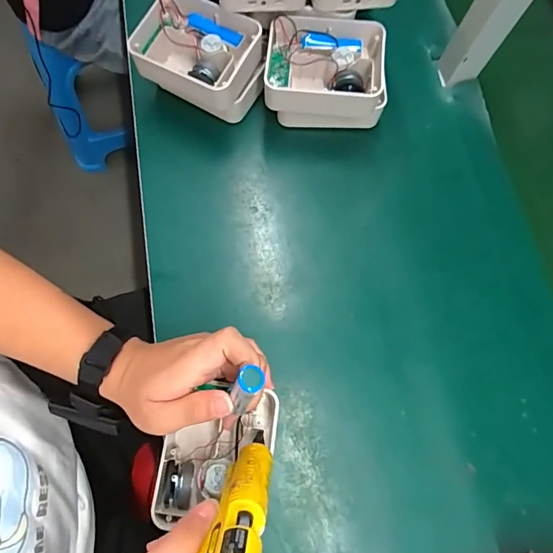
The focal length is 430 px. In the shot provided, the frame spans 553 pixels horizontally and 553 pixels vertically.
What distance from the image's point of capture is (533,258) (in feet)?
1.692

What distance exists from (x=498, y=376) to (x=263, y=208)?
31.6 centimetres

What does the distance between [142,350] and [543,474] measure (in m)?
0.405

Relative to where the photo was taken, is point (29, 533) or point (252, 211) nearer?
point (29, 533)

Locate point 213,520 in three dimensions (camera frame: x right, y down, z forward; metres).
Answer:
(-0.049, 0.183, 0.323)

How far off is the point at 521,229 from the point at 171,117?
446 mm

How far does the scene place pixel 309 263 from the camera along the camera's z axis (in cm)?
48.9

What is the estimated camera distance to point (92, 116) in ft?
4.553

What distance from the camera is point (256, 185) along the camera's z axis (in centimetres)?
51.1

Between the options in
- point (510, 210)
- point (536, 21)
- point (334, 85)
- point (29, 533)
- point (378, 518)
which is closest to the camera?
point (29, 533)

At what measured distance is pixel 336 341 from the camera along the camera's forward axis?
18.51 inches

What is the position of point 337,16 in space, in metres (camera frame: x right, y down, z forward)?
(0.068, -0.294, 0.480)

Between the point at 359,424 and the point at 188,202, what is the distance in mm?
310

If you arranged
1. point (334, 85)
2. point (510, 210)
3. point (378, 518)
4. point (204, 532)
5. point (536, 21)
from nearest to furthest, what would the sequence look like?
point (204, 532)
point (378, 518)
point (334, 85)
point (510, 210)
point (536, 21)

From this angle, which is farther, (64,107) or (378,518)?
(64,107)

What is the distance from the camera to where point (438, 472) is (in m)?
0.433

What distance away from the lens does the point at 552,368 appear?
0.470m

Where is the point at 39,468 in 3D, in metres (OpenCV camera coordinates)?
(-0.218, 0.176, 0.383)

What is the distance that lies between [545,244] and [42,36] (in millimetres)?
943

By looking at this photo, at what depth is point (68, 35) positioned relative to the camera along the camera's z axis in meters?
0.801

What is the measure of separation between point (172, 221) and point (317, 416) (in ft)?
0.889

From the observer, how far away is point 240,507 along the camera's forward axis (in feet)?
1.032

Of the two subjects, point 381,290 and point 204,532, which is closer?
point 204,532
